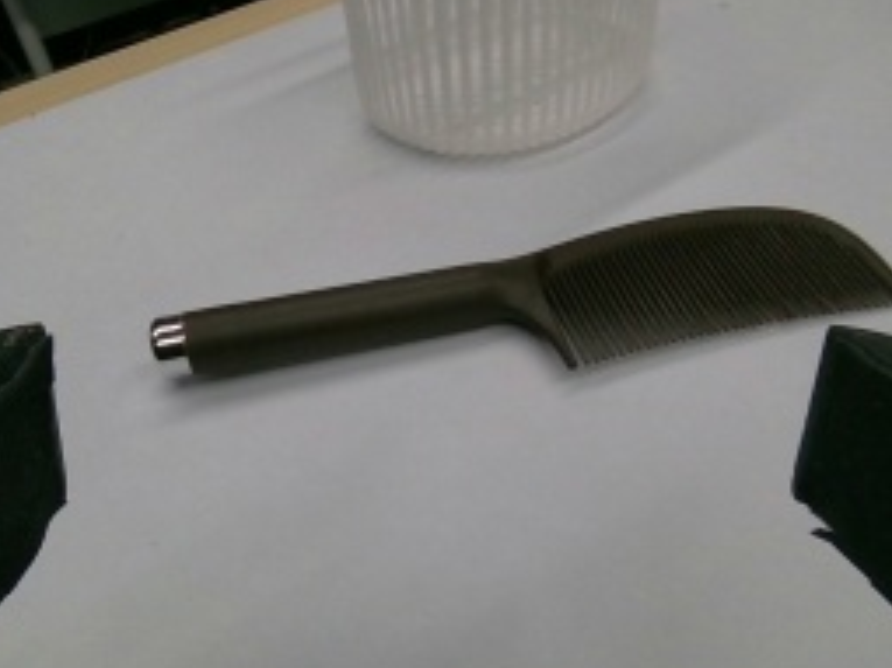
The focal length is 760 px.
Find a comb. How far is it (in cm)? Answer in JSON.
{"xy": [543, 288], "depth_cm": 22.7}
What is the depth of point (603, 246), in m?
0.236
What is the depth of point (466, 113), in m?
0.280
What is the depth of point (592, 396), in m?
0.204
